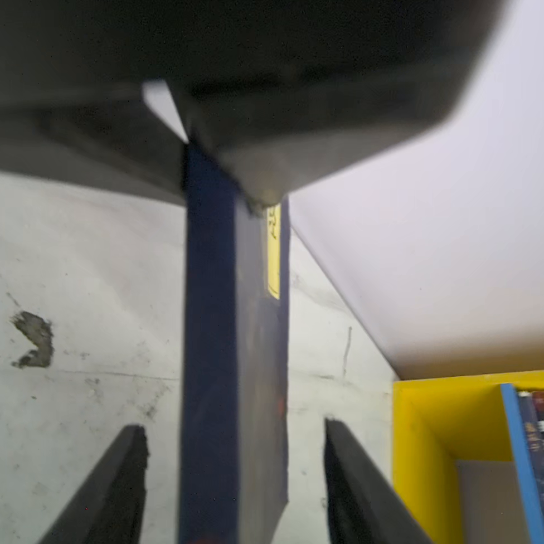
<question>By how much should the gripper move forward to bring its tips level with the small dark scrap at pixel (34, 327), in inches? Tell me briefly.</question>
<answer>About 4.2 inches, forward only.</answer>
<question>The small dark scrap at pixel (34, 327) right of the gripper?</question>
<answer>No.</answer>
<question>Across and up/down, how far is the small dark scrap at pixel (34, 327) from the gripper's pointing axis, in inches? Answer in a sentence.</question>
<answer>It's 4.3 inches to the left and 2.2 inches down in the gripper's frame.</answer>
